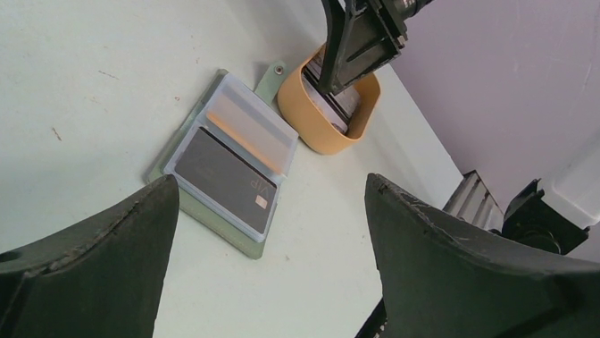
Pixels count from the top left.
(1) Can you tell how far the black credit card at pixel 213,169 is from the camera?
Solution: Its depth is about 296 millimeters.
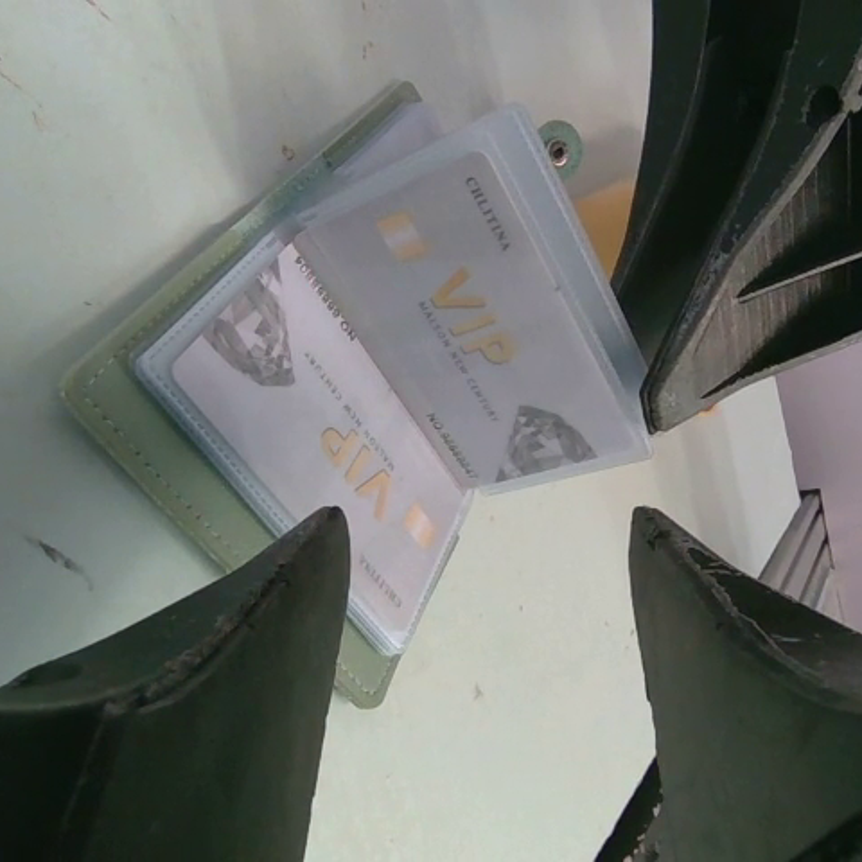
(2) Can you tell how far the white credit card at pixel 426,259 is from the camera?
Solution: Its depth is about 176 millimeters.
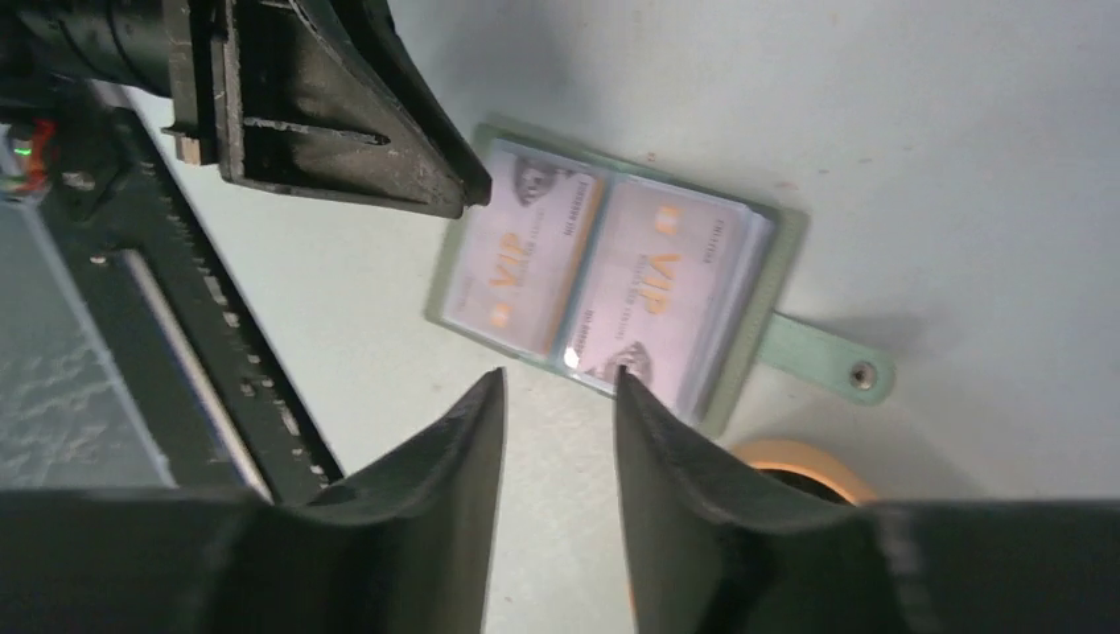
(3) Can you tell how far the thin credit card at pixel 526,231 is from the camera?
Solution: Its depth is about 266 millimeters.
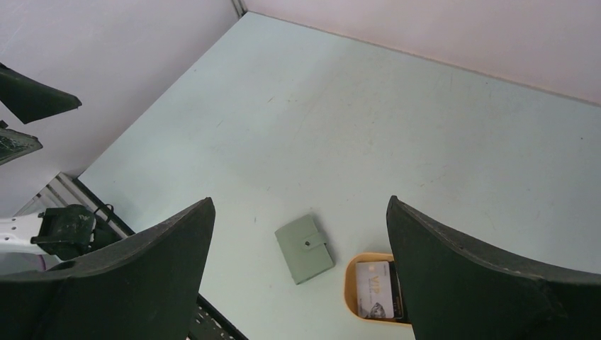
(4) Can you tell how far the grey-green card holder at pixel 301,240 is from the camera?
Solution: Its depth is about 545 millimeters.
